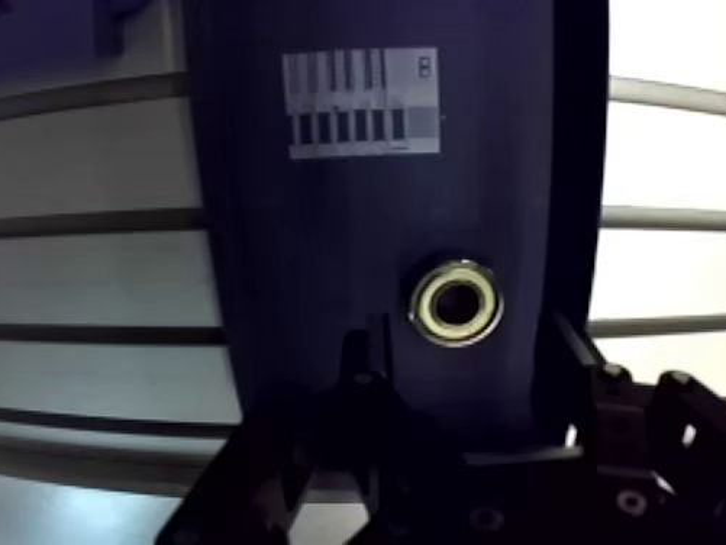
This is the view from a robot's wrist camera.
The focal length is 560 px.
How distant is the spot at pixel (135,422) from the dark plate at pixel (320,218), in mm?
approximately 137 mm
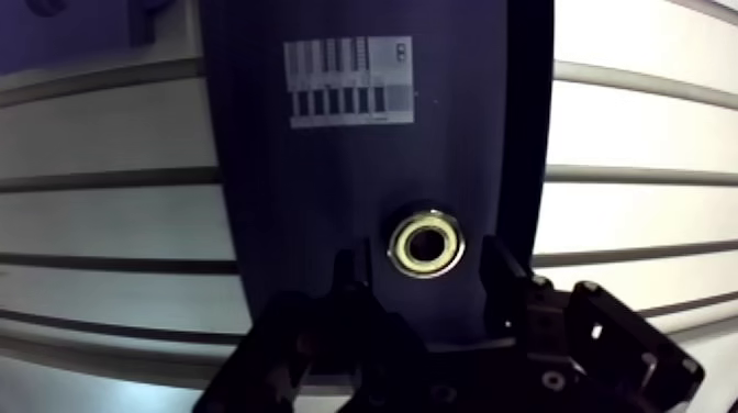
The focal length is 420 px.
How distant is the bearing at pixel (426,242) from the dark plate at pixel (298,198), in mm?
approximately 60 mm
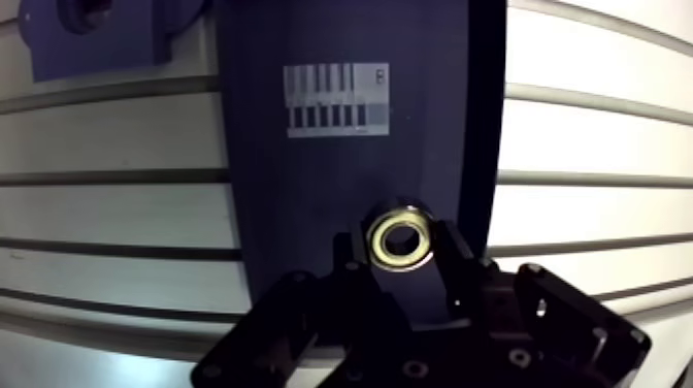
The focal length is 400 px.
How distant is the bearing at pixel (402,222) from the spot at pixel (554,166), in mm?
approximately 109 mm
